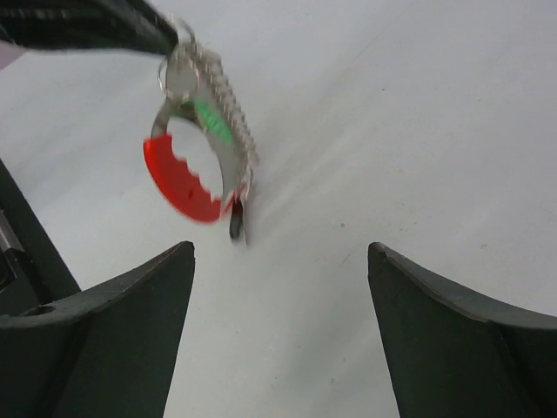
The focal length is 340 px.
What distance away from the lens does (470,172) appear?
1.137 feet

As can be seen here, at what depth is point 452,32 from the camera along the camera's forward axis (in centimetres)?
42.8

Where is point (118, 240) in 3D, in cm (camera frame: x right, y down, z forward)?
(-18.3, 3.9, 38.2)

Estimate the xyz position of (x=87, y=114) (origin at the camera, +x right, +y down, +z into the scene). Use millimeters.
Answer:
(-273, -131, 477)

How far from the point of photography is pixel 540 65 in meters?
0.386

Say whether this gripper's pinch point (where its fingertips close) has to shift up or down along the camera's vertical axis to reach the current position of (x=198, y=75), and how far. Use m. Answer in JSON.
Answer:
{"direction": "up", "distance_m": 0.096}

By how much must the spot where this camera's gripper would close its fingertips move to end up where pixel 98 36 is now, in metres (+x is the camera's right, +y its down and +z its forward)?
(-0.091, -0.103, 0.021)

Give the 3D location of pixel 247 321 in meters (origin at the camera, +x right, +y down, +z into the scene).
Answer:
(-0.031, 0.110, 0.322)

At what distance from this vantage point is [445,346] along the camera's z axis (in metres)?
0.077

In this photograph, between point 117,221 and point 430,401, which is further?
point 117,221

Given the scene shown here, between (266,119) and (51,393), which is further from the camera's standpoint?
(266,119)

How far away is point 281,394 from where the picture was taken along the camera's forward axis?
29.1 cm

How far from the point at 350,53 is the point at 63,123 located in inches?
16.13

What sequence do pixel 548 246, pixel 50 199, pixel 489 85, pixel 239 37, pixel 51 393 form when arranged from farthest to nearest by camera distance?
pixel 239 37 > pixel 50 199 > pixel 489 85 > pixel 548 246 > pixel 51 393

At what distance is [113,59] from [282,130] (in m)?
0.311

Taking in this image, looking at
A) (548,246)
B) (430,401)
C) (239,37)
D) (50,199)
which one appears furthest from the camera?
(239,37)

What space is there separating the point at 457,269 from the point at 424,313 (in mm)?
257

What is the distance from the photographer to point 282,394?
29.1 centimetres

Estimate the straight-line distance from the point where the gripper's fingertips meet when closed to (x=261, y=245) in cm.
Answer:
20.4

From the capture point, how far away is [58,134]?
1.541ft

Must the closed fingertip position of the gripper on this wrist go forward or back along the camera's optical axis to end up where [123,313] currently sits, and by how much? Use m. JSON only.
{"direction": "back", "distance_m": 0.066}

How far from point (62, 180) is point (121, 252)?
0.146m

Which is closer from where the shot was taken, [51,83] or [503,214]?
[503,214]

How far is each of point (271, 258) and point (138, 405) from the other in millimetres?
254

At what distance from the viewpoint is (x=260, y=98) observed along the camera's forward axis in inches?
17.10

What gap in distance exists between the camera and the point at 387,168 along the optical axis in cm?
36.4

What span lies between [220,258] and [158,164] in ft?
0.561
